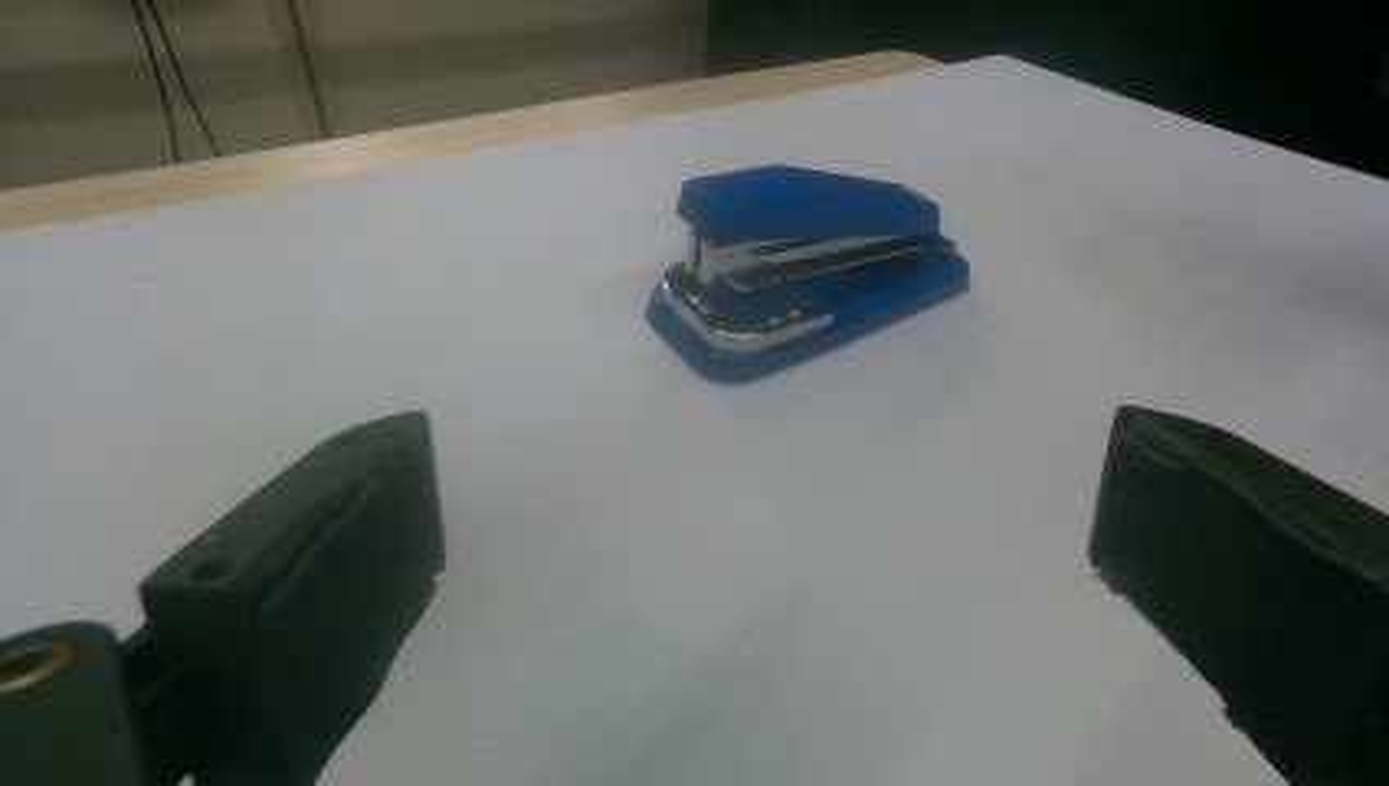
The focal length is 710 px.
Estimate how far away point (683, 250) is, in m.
0.308
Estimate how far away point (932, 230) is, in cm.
28.2
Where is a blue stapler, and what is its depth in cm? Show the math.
Pixel: (823, 257)
Edges: (651, 308), (921, 200)
Size in the image = √((921 - 651)² + (308 - 200)²) = 291 px
Physical size ≈ 11.3 cm
Depth = focal length × physical size / size in the image = 710 × 11.3 / 291 = 27.6 cm
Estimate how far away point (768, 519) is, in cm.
19.9
